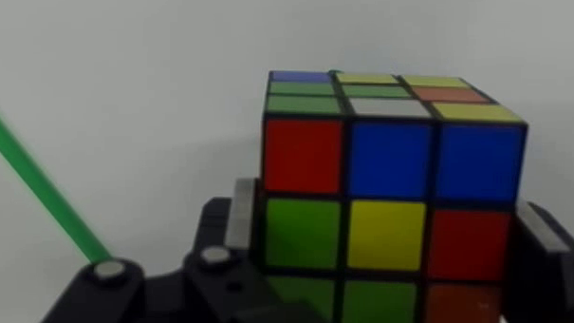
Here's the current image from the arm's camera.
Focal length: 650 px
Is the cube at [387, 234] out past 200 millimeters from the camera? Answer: No
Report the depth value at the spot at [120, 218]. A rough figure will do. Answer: Approximately 292 millimeters.
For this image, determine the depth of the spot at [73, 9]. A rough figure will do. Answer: Estimated at 253 millimeters.
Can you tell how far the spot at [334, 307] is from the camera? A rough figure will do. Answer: The camera is 157 millimeters from the spot at [334, 307].
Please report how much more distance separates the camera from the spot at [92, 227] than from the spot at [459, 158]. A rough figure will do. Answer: My estimate is 150 millimeters.
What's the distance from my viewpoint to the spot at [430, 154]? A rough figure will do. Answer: The spot at [430, 154] sits about 147 millimeters away.
